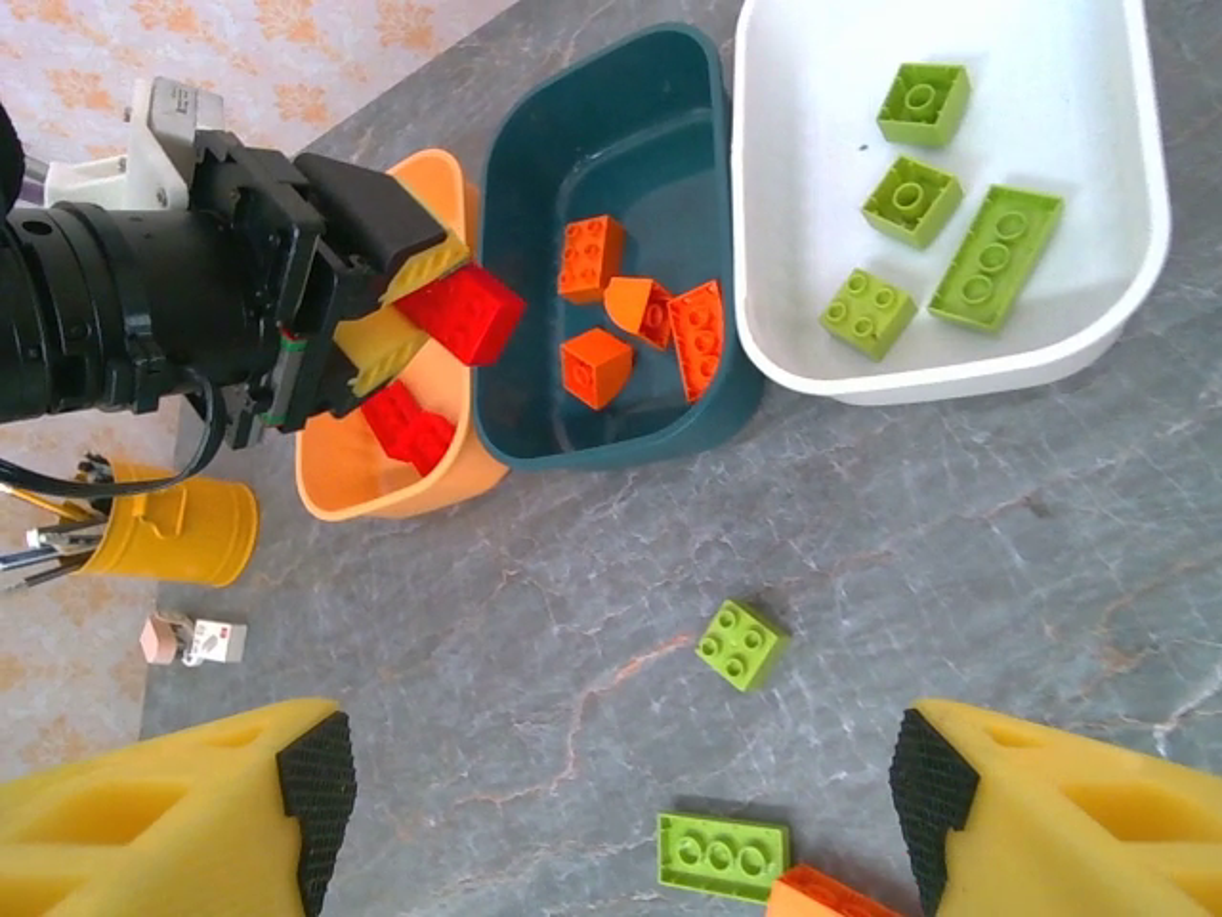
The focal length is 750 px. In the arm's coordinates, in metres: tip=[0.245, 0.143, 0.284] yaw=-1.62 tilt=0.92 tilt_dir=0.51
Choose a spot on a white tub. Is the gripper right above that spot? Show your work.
White tub: pixel (1062, 109)
Spot straight below the gripper: (998, 690)
Error right in the image ≈ 0.062 m
Error up in the image ≈ 0.253 m
Image right, in the arm's axes = (cos(yaw), sin(yaw)) = (cos(-1.62), sin(-1.62)) = (-0.049, -0.999)
Image up, in the arm's axes = (-sin(yaw), cos(yaw)) = (0.999, -0.049)
Move = error right × image right + error up × image up = 0.062 × (-0.049, -0.999) + 0.253 × (0.999, -0.049) = (0.250, -0.074) m
Target = tip + move = (0.245, 0.143) + (0.250, -0.074) = (0.495, 0.069) m
Length of the move = √(0.250² + (-0.074)²) = 0.261 m
Lined up (within 0.02 m)? 0.261 ≥ 0.02, so no
